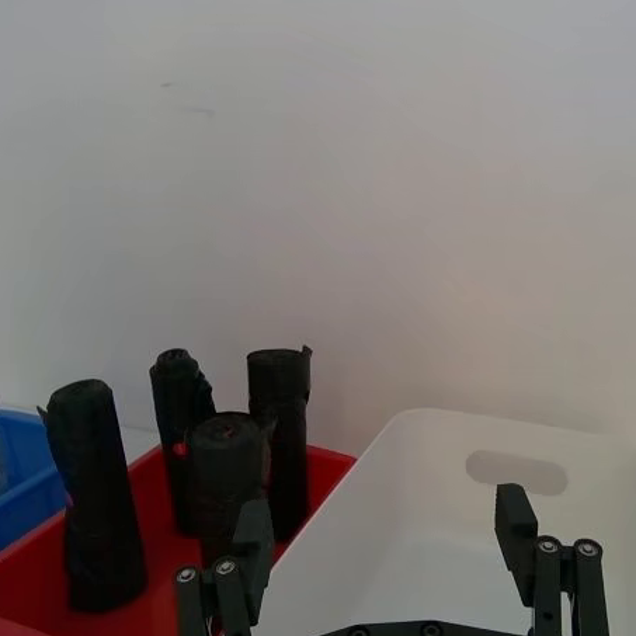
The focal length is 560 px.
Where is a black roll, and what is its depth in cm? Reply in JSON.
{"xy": [103, 544], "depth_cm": 37.0}
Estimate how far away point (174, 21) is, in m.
0.487
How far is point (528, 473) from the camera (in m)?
0.439
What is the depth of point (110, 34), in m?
0.509
